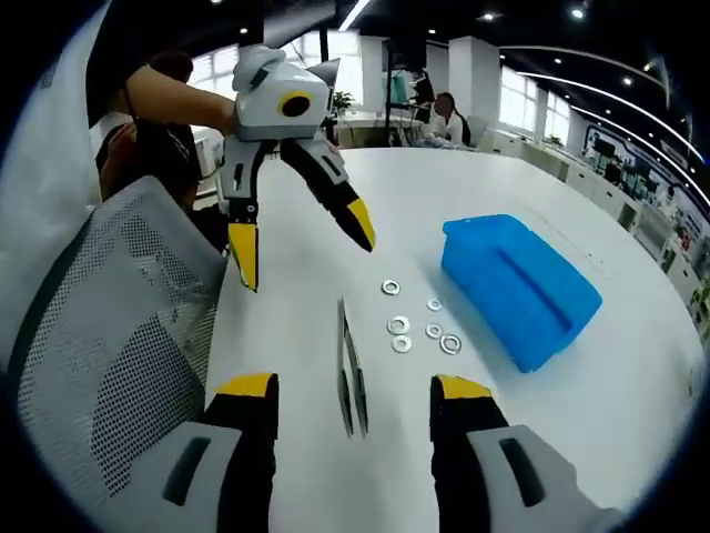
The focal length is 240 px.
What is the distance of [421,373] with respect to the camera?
16.3 cm

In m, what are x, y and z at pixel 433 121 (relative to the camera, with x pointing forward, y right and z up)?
(1.960, 0.777, 1.537)

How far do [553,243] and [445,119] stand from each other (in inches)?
86.15

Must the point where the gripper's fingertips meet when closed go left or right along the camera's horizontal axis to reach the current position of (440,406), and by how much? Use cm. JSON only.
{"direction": "right", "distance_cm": 3.0}

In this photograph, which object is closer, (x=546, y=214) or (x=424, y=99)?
(x=546, y=214)

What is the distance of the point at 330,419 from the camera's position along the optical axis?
0.451 feet

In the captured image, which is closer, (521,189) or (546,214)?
(546,214)

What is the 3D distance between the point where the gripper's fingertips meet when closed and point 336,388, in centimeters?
4.3

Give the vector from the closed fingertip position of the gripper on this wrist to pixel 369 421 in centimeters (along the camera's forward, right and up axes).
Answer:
(1.1, 0.5, -4.0)

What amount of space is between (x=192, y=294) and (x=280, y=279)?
11.9cm

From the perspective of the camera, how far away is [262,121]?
0.15m

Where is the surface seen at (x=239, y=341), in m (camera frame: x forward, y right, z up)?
(0.183, -0.105, -0.062)

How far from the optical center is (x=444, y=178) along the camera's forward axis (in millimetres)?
506

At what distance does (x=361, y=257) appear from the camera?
273 millimetres

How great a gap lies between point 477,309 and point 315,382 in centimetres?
16.3

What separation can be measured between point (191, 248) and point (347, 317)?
7.99 inches

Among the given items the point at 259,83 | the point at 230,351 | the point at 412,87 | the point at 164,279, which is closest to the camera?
the point at 259,83

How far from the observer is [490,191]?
0.46m

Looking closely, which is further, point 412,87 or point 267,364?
point 412,87

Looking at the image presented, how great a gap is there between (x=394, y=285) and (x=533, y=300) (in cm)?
16.4

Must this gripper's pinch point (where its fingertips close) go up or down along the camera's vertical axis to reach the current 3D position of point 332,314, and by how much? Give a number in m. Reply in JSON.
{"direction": "up", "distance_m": 0.023}

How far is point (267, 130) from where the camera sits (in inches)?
6.26

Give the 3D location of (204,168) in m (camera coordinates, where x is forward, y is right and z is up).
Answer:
(3.038, -2.549, 1.728)

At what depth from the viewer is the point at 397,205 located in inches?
14.93

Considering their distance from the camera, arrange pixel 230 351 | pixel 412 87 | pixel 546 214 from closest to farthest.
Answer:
pixel 230 351 < pixel 546 214 < pixel 412 87

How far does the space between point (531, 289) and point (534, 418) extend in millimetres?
155

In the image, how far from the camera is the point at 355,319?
0.672ft
